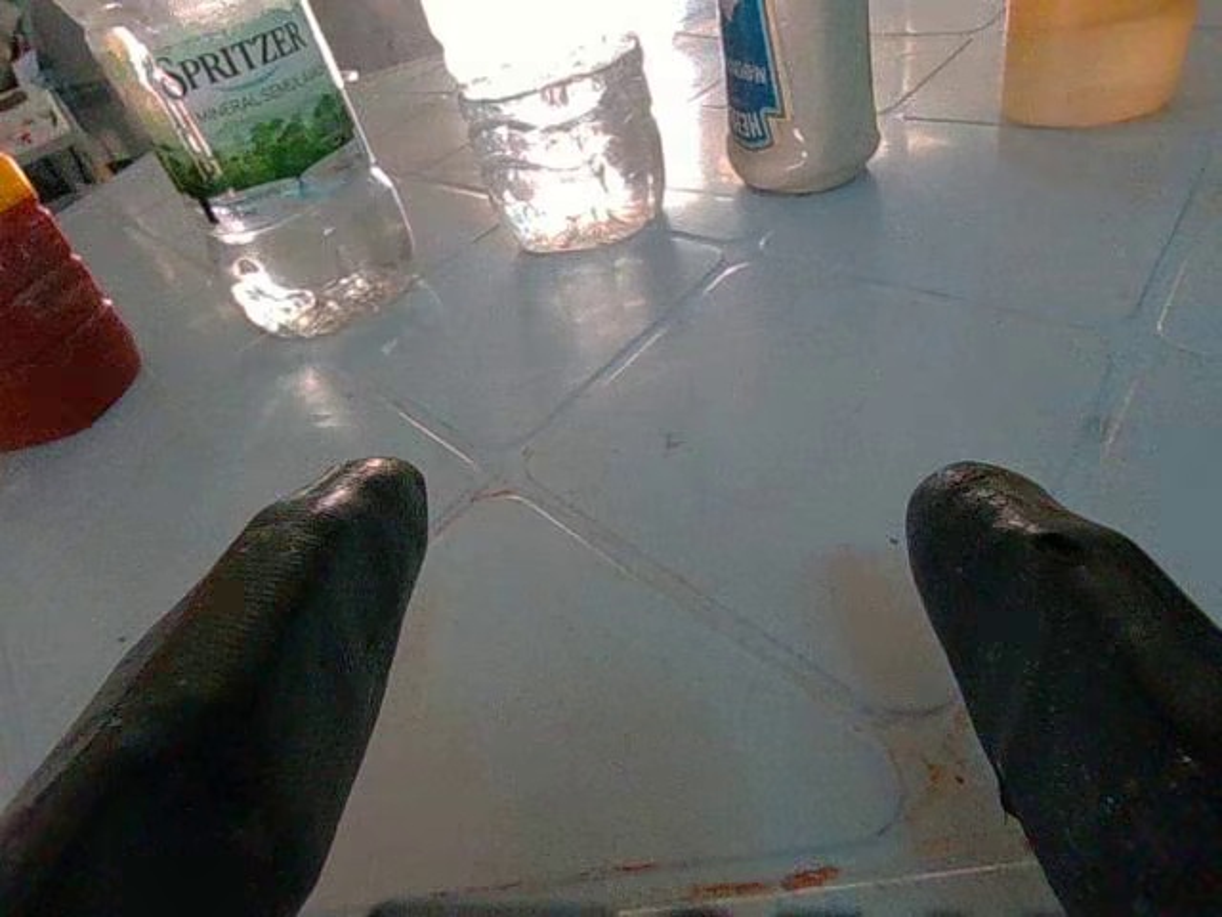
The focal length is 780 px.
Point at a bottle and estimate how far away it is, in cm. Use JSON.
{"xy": [799, 81], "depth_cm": 23.4}
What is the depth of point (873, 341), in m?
0.184
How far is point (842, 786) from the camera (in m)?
0.104
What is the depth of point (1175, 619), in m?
0.063
